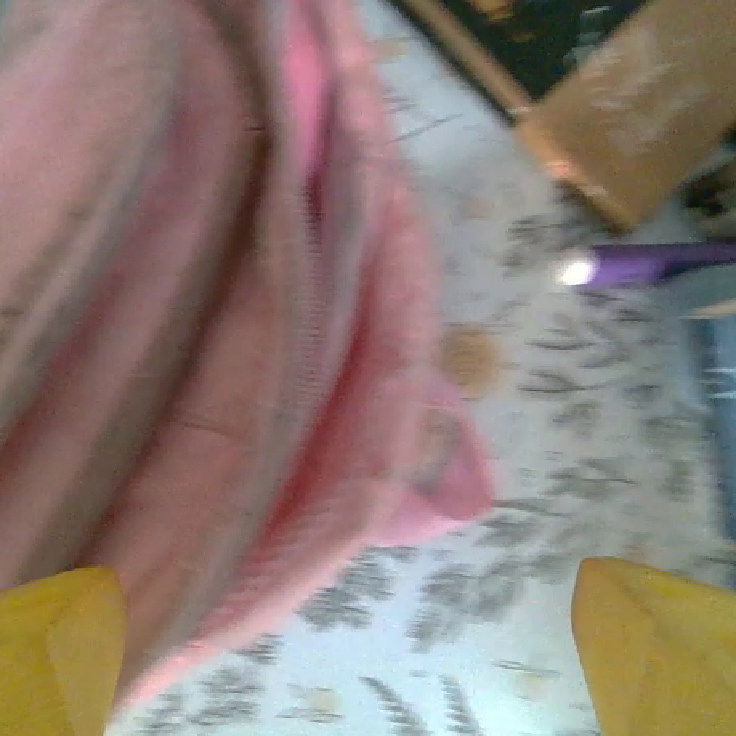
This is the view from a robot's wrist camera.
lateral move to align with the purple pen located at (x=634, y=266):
116mm right.
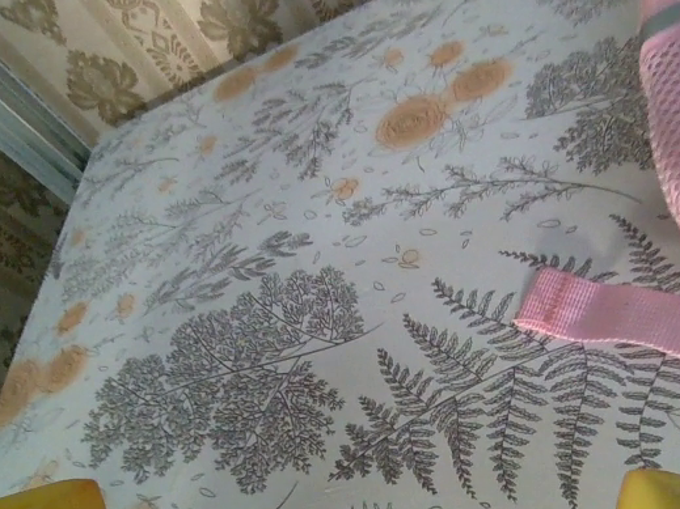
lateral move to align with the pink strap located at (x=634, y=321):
90mm right.
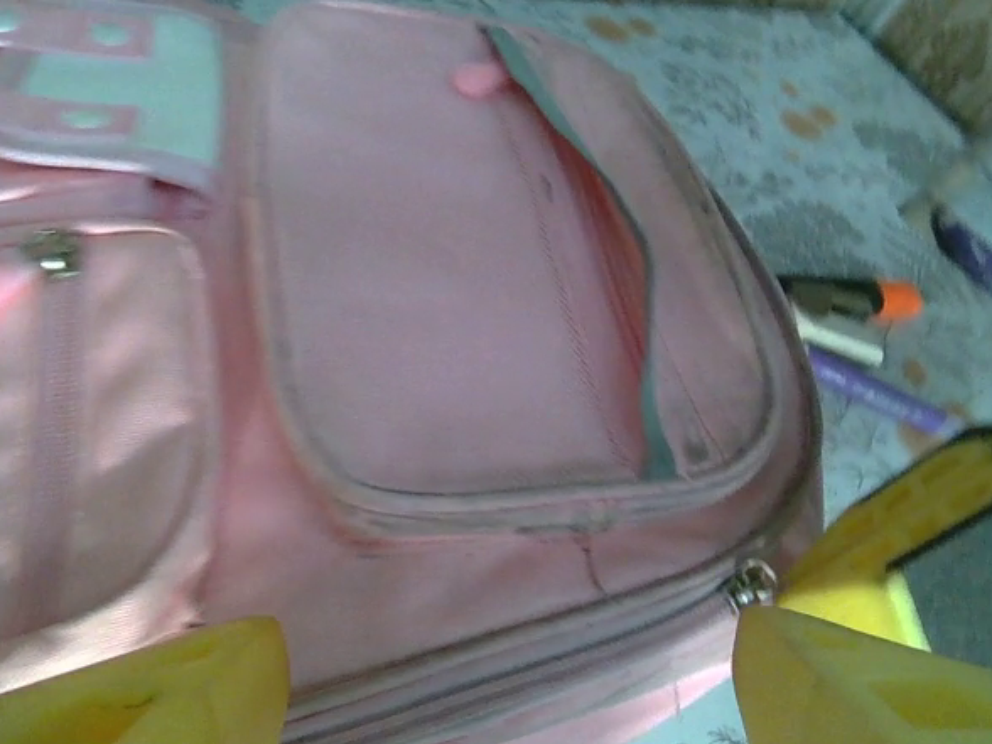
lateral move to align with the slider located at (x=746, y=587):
62mm right.
